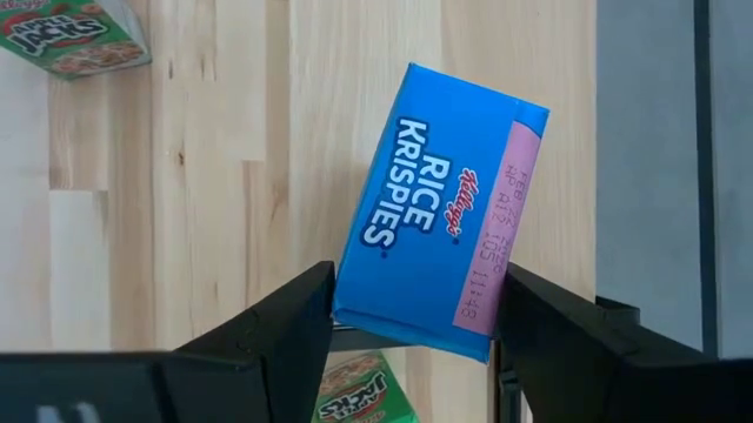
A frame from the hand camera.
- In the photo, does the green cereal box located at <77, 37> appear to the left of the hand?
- Yes.
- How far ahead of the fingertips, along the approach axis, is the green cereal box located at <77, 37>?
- Roughly 0.194 metres.
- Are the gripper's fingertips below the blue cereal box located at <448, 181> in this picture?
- Yes.
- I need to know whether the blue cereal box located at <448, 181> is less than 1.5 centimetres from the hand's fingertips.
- No.
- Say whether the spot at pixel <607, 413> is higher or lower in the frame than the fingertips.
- Lower.
